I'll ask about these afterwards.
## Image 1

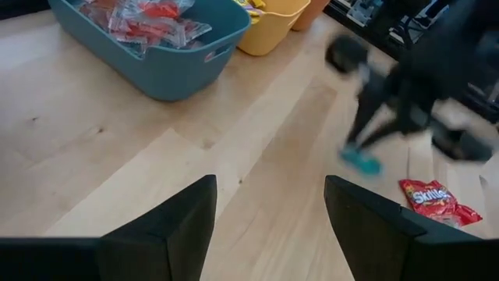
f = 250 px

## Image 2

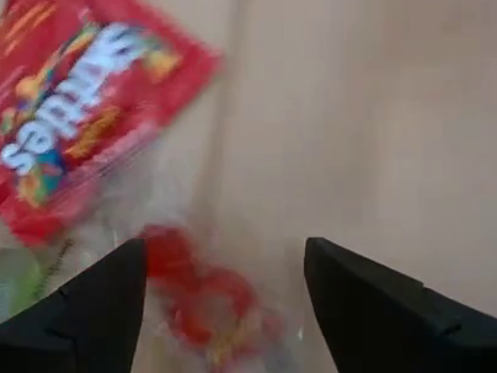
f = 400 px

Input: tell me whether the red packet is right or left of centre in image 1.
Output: Right.
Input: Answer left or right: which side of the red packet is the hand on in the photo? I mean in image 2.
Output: Right.
